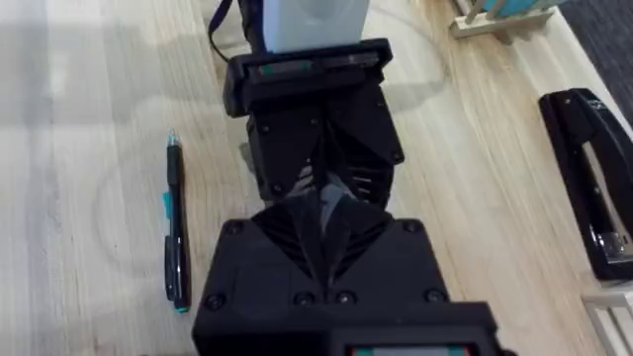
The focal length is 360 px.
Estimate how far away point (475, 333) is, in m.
0.095
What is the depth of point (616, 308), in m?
0.288
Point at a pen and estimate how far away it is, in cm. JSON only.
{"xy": [176, 263], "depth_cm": 26.6}
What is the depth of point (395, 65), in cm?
36.9
